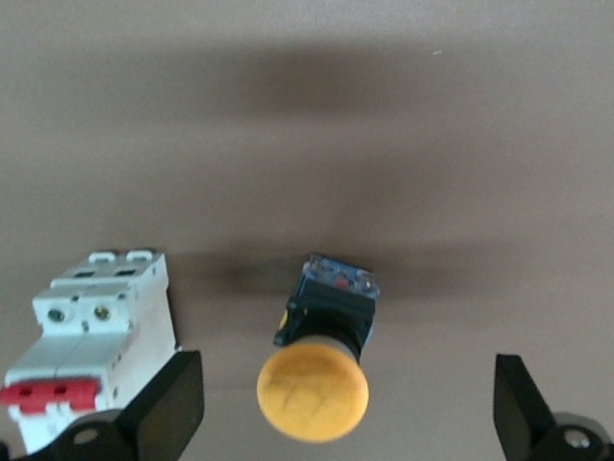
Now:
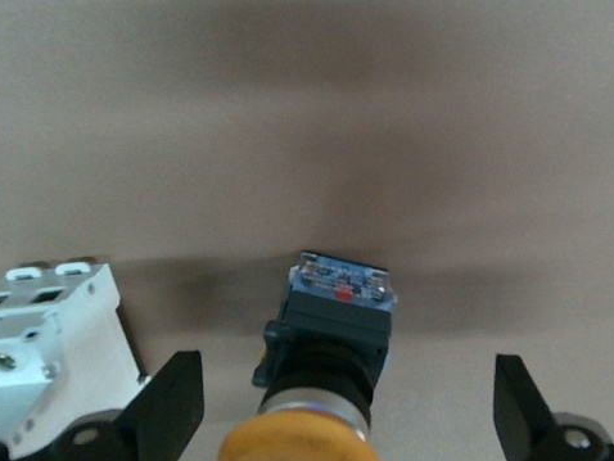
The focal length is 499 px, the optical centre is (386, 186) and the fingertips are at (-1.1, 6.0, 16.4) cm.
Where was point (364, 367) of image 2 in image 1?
[356, 331]
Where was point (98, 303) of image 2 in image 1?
[157, 283]
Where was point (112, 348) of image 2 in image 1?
[162, 318]
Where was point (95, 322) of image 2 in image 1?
[155, 296]
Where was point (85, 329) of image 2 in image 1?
[150, 299]
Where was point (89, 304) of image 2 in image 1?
[153, 282]
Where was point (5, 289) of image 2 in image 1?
[92, 267]
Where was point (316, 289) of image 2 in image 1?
[322, 280]
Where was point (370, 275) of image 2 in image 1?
[360, 274]
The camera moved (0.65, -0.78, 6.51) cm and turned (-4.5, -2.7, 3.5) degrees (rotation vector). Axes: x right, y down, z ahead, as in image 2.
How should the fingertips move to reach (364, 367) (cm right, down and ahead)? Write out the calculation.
Same point in image 1: (356, 331)
Lens distortion: small
Without the rotation = (356, 331) rotated by (4.5, 2.7, -3.5) degrees = (387, 290)
Parallax in y = 290 − 367 = -77 px
Pixels from centre = 290 − 186 = 104 px
Depth = (focal length × move down − pixels from centre × move ahead) ÷ parallax = (499 × (-0.78) − 104 × 6.51) ÷ (-77) = (-389.22 − 677.04) ÷ (-77) = -1066.26 ÷ (-77) = 13.8 cm
Right of the camera = (x − centre x) × depth ÷ focal length = (364 − 386) × 13.8 ÷ 499 = -0.6 cm
Down from the camera = (y − centre y) × depth ÷ focal length = (367 − 186) × 13.8 ÷ 499 = 5.0 cm
Offset = (right, down, depth) − fingertips = (-0.6, 5.0, 13.8) − (-1.1, 6.0, 16.4) = (0.5, -1.0, -2.6) cm
Between the fingers? maybe
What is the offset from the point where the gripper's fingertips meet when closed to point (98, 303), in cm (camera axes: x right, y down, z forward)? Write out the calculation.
Same point in image 1: (157, 283)
Lens distortion: small
Without the rotation = (157, 283) rotated by (4.5, 2.7, -3.5) degrees = (193, 254)
Parallax in x = 193 − 98 = 95 px
Pixels from centre = 193 − 386 = -193 px
Depth = (focal length × move right − pixels from centre × move ahead) ÷ parallax = (499 × 0.65 − (-193) × 6.51) ÷ 95 = (324.35 − (-1256.43)) ÷ 95 = 1580.78 ÷ 95 = 16.6 cm
Right of the camera = (x − centre x) × depth ÷ focal length = (98 − 386) × 16.6 ÷ 499 = -9.6 cm
Down from the camera = (y − centre y) × depth ÷ focal length = (303 − 186) × 16.6 ÷ 499 = 3.9 cm
Offset = (right, down, depth) − fingertips = (-9.6, 3.9, 16.6) − (-1.1, 6.0, 16.4) = (-8.5, -2.1, 0.2) cm
Between the fingers? no
